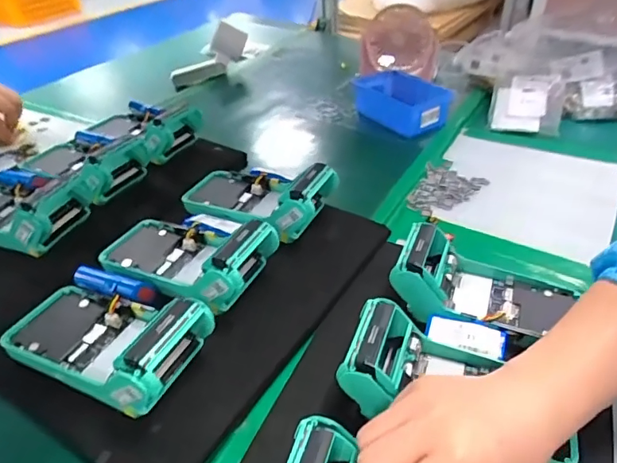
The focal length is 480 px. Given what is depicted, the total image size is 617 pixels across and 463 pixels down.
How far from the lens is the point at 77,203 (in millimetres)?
551

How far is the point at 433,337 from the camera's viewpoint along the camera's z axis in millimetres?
403

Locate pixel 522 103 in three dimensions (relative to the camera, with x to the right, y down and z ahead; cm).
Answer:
(37.1, -22.1, 80.4)

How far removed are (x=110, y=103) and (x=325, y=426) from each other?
1.508 meters

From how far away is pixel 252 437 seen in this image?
0.370 metres

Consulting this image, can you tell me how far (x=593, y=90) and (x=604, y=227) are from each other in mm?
312

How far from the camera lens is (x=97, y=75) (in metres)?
1.476

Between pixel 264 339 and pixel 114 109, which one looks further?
pixel 114 109

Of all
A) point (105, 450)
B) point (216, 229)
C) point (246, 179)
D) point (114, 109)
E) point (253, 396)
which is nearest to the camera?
point (105, 450)

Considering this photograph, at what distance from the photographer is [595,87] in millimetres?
761

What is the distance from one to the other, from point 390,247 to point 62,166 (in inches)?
17.54

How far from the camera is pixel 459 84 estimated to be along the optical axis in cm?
89.2

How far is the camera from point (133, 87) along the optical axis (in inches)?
59.41

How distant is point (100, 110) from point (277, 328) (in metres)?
1.387

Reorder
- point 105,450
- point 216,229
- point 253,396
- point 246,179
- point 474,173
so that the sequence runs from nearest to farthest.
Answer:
point 105,450, point 253,396, point 216,229, point 246,179, point 474,173

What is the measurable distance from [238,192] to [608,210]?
465mm

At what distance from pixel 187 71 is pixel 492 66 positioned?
1.865 ft

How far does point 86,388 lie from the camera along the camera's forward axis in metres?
0.374

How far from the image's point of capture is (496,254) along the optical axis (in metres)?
0.517

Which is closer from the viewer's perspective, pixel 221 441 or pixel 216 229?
pixel 221 441

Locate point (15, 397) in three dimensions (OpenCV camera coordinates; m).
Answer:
(-0.228, 0.130, 0.390)

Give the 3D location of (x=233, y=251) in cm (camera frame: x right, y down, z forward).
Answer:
(-6.3, 1.7, 40.7)

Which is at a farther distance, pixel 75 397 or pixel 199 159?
pixel 199 159
